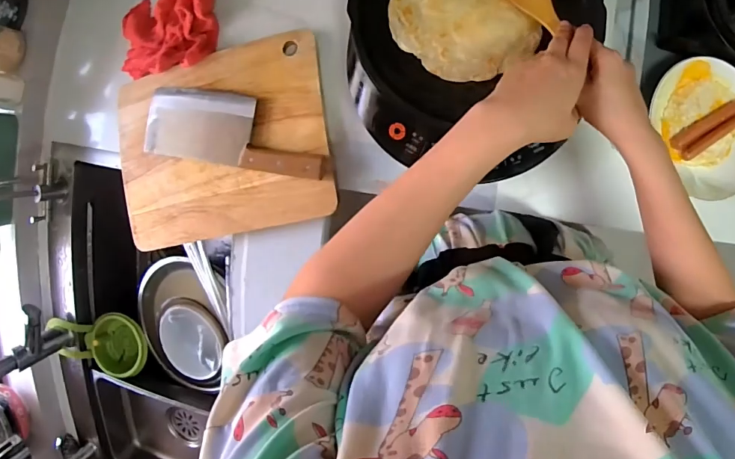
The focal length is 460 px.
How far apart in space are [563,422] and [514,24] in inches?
18.29

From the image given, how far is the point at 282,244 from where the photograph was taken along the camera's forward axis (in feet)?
2.14

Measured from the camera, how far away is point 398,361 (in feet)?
0.89

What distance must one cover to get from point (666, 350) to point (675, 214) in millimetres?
178

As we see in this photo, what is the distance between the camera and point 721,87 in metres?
0.48

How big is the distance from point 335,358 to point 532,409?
0.479 ft

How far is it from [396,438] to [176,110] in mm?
565

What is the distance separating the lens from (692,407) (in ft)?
0.63

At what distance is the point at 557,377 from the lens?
9.21 inches

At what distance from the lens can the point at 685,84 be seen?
1.615 feet

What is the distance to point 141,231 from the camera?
2.199ft

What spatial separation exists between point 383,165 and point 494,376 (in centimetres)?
40.7

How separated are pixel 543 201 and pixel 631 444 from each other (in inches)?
17.26

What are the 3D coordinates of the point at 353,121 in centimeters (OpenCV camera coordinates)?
(-2.2, -14.1, 60.5)

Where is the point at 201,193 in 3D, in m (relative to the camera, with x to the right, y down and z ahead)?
(-0.242, -0.045, 0.630)

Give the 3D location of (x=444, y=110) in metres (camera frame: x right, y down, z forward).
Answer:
(0.088, -0.141, 0.528)

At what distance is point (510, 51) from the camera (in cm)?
50.5

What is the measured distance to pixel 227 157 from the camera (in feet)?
2.01
